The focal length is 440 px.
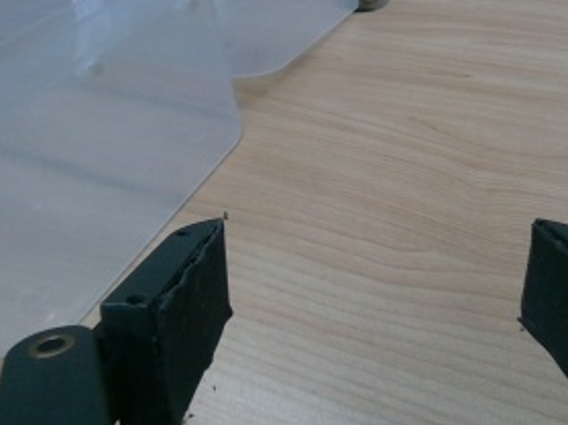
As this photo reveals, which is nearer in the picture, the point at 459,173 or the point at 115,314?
the point at 115,314

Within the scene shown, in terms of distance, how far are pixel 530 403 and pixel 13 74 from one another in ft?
0.644

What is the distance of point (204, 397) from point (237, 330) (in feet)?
0.091

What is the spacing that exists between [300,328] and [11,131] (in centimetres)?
11.9

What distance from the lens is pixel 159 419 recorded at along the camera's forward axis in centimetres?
7.2

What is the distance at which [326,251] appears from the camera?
0.200m

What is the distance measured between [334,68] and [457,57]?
0.087 m

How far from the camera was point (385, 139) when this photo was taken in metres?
0.249

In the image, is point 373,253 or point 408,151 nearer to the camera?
point 373,253

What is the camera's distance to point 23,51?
0.146m

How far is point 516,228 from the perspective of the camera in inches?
7.54

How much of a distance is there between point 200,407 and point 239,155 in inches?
5.52

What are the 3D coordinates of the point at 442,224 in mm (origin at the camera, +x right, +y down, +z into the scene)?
(74, 6, 200)

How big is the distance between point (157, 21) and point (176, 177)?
0.073 metres

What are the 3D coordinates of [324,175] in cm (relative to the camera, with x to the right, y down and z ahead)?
(2.2, -1.9, 23.5)

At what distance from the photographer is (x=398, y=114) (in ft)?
0.864

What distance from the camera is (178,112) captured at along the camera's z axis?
216mm

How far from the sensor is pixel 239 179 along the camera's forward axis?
0.242 metres

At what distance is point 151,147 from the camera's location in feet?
0.681

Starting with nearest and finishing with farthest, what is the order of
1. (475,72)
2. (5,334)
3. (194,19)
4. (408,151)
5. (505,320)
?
(505,320) < (5,334) < (194,19) < (408,151) < (475,72)

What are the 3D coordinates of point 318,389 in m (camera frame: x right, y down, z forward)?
(0.013, 0.063, 0.157)

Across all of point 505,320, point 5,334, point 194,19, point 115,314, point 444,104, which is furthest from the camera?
point 444,104

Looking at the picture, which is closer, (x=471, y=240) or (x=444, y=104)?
(x=471, y=240)
